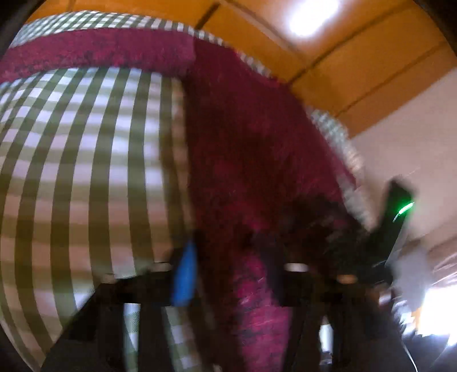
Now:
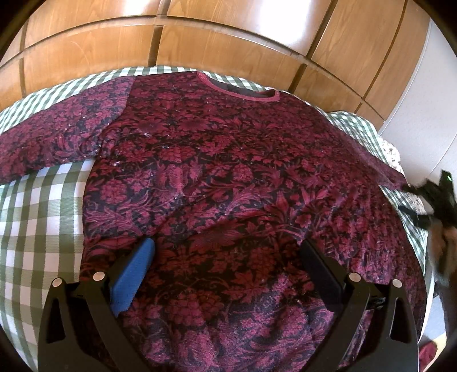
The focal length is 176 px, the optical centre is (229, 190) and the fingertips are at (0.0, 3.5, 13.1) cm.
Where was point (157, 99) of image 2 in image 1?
[213, 62]
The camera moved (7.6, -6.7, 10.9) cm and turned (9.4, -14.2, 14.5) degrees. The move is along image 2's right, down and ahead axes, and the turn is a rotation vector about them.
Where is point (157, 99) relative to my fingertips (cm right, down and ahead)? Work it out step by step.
In image 1: (213, 62)
Lens distortion: noticeable, but triangulation still works here
Without the rotation = (213, 62) rotated by (-9.4, 14.2, -14.5) degrees = (231, 105)
Disparity in x = 231 − 157 = 74 px
Pixels from centre = 231 − 229 = 2 px
Depth = (focal length × move right − pixels from centre × move ahead) ÷ disparity = (176 × 7.6 − 2 × 10.9) ÷ 74 = (1337.6 − 21.8) ÷ 74 = 1315.8 ÷ 74 = 17.8 cm
Right of the camera ≈ -8.5 cm
Down from the camera ≈ -10.8 cm
Offset = (right, down, depth) − fingertips = (-8.5, -10.8, 17.8) − (0.0, 3.5, 13.1) = (-8.5, -14.3, 4.7) cm
Between the fingers? no
